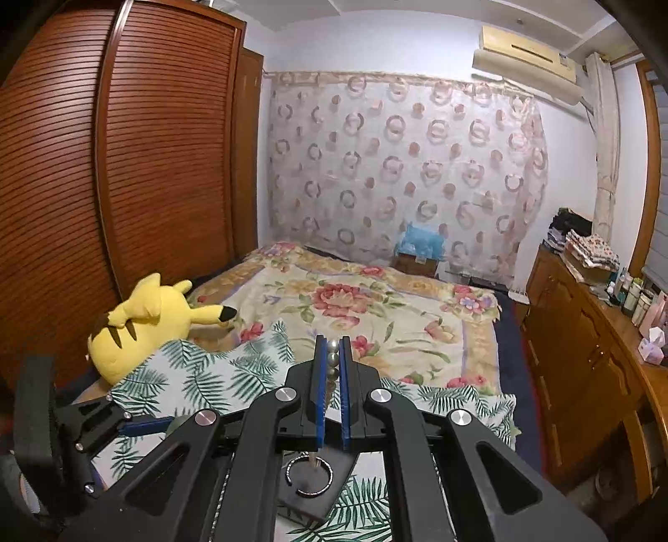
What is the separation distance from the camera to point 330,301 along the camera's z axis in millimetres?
1151

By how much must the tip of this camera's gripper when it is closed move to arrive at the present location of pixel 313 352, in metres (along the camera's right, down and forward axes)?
(-0.066, 0.202, 0.710)

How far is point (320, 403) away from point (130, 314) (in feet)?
2.585

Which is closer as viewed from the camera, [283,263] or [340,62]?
[283,263]

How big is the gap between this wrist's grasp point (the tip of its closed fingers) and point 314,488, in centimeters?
25.8

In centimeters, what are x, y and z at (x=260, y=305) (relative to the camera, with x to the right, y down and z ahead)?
(-30.8, 10.4, 106.3)

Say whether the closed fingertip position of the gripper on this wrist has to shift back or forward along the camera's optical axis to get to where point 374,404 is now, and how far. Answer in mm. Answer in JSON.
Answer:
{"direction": "back", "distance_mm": 54}

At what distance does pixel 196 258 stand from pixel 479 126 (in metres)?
2.025

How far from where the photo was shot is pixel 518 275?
1708 mm

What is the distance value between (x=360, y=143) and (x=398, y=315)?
1397mm

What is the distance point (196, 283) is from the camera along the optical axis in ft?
3.554

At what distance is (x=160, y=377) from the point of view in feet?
1.220

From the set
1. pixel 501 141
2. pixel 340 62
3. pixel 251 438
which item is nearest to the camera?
pixel 251 438

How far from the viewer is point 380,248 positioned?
2096mm

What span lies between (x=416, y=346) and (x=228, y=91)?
146.9cm

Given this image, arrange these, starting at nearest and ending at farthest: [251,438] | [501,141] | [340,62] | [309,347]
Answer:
[251,438]
[309,347]
[501,141]
[340,62]

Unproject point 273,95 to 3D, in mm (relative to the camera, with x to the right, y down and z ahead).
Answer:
(-526, -1644, 1801)

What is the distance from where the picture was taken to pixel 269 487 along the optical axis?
4.6 centimetres

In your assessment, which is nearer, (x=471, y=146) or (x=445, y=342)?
(x=445, y=342)

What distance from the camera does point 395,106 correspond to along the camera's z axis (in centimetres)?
155.3

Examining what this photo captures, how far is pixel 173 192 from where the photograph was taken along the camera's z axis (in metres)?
0.914

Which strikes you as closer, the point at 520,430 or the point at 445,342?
the point at 520,430

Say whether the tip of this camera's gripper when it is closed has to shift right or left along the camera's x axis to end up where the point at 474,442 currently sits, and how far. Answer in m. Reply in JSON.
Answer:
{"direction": "right", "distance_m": 0.039}

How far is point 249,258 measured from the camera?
1402mm

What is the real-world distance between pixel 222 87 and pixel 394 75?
1279mm

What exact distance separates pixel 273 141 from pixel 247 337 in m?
1.840

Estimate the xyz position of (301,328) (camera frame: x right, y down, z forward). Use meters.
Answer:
(-0.118, 0.179, 0.966)
